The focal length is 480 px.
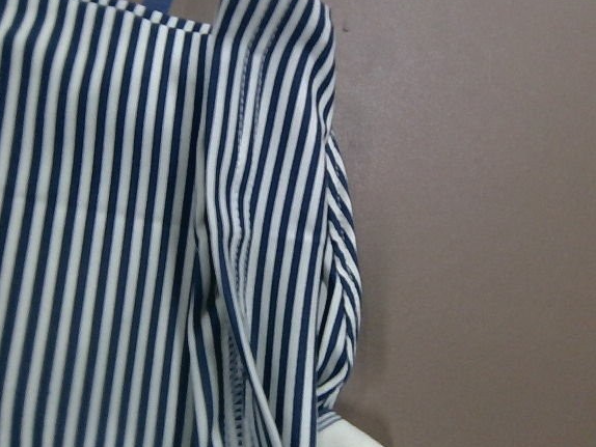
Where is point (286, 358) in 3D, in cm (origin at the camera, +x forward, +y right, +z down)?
(16.5, -0.4, 4.6)

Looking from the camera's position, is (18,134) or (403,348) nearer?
(18,134)

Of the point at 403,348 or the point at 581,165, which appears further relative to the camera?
the point at 581,165

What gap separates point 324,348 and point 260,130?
0.266 ft

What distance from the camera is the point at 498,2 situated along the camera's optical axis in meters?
0.229

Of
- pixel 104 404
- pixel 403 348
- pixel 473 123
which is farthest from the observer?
pixel 473 123

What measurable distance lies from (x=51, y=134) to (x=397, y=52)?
0.142 meters

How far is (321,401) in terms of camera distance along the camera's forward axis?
171 millimetres

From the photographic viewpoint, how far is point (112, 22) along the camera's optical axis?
16.8 centimetres

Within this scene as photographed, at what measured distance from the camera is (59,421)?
150 mm

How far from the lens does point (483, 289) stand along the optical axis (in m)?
0.209

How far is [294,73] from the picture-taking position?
0.563 feet

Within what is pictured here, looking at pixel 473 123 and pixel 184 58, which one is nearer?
pixel 184 58

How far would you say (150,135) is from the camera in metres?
0.167

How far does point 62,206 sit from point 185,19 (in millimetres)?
83

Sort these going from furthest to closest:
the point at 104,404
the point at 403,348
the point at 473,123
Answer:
the point at 473,123, the point at 403,348, the point at 104,404

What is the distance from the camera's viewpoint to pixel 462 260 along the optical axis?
0.207 m

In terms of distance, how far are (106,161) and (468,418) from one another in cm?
17.3

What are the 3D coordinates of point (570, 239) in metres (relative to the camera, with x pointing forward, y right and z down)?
(0.228, 0.130, 0.007)

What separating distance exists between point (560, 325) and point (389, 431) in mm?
98

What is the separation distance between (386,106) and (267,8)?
6.8 cm

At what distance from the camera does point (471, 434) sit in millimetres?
198

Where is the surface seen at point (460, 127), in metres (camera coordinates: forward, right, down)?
(0.215, 0.073, -0.043)
